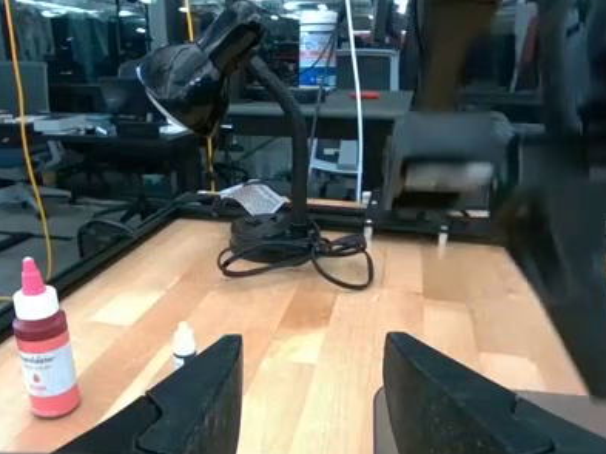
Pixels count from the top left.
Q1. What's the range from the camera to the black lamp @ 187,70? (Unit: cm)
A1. 60.9 cm

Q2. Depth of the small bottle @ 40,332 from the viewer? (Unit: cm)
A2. 34.0 cm

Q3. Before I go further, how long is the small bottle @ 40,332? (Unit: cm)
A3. 11.8 cm

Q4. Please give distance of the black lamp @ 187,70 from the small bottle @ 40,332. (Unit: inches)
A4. 15.6 in

